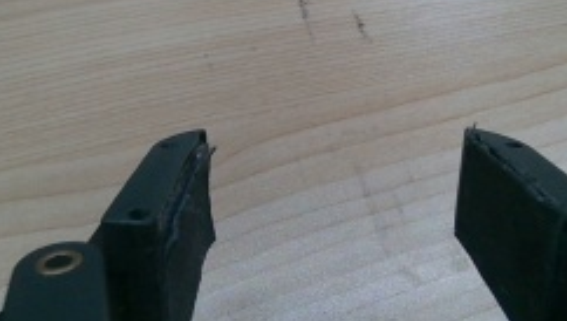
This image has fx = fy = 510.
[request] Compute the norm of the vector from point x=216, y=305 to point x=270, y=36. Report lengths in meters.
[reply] 0.107 meters or so.
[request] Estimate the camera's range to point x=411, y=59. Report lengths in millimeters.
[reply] About 196 millimeters.
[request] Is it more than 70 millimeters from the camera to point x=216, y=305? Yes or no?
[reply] Yes
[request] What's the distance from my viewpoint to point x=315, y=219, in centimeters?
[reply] Looks like 16.5 centimeters.
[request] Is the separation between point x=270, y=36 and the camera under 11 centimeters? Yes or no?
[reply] No
